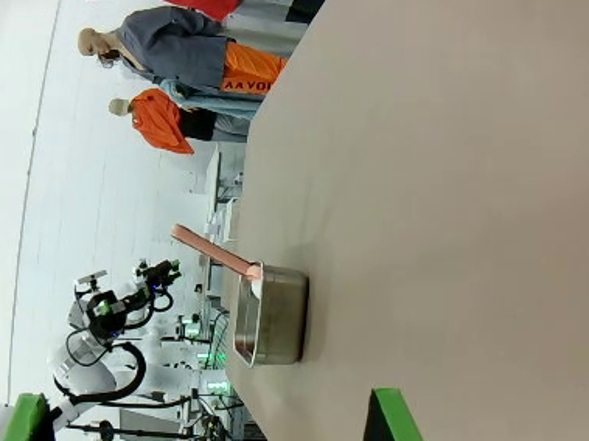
Let me check the distance from the pan near 282,323 to the spot at pixel 47,323. Give it in centimeters. Round it. Answer: That's roughly 447 cm.
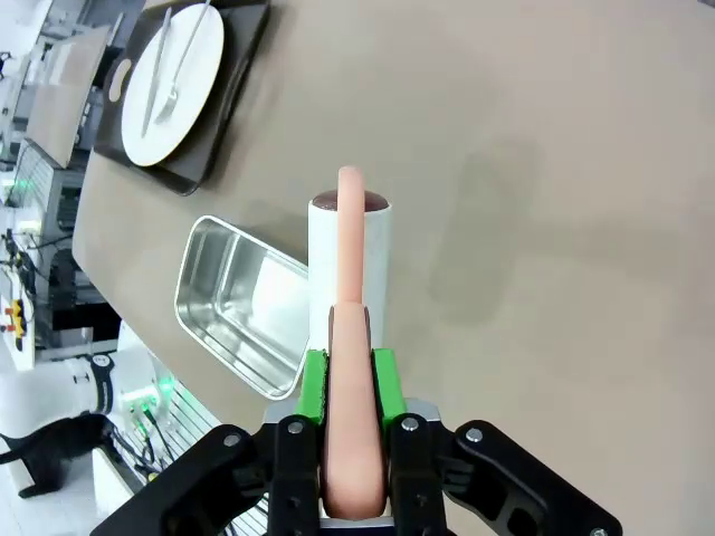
Let me check the distance from the roll near 349,262 to the spot at pixel 97,216. Give it in centimeters. Round it. Answer: That's roughly 68 cm.
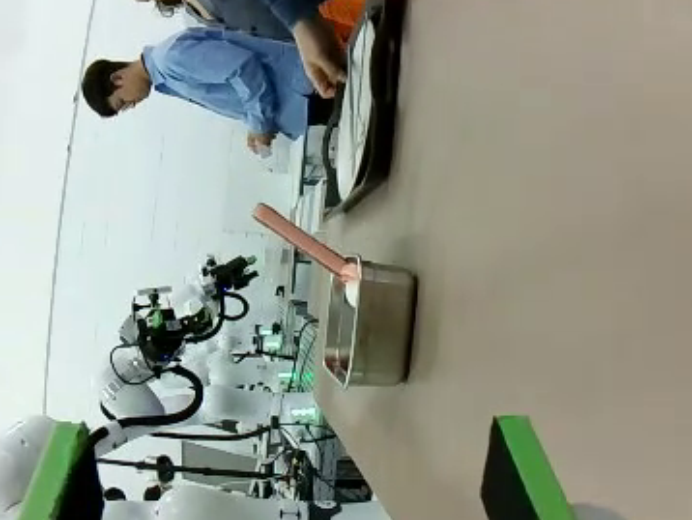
Let me check the distance from the table near 652,200 to the spot at pixel 39,395. Give it in centimeters. Round it. Answer: That's roughly 496 cm.
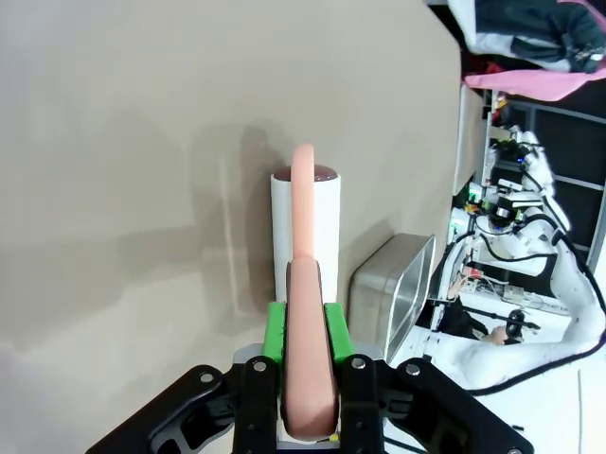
Let me check the distance from the tabletop near 142,142 to the roller near 305,228. Give it in centimeters. Round it. Answer: That's roughly 9 cm.
